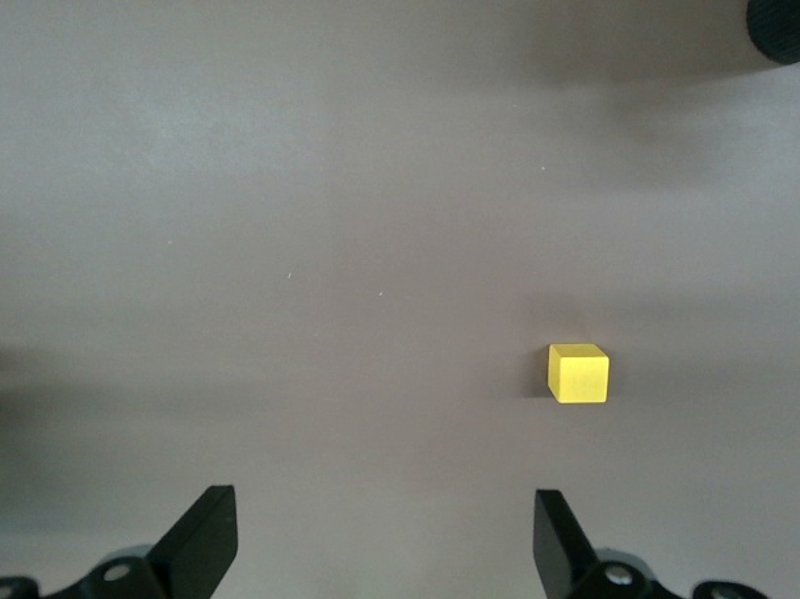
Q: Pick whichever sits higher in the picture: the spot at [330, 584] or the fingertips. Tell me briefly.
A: In the picture, the fingertips appear higher than the spot at [330, 584].
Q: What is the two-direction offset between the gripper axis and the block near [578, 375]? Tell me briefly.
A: Move the gripper 17.0 cm right and 3.9 cm down.
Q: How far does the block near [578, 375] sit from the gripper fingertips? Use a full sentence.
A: Right now, the block near [578, 375] is 38.7 cm from the gripper tips.
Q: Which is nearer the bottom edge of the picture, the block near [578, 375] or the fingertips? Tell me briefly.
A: The fingertips are nearer the bottom of the picture than the block near [578, 375].
